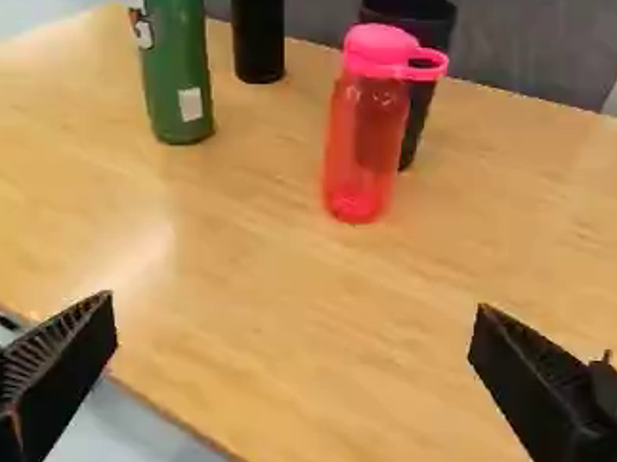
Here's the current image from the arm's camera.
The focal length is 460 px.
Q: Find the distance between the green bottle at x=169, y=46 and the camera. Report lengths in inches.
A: About 17 in.
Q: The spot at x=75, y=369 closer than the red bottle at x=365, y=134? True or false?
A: True.
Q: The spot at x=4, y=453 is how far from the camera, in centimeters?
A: About 11 cm.
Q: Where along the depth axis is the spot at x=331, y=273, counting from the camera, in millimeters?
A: About 390 mm.
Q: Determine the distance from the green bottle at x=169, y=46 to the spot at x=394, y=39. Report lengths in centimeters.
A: About 23 cm.
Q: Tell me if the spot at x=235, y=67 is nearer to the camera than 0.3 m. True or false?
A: False.
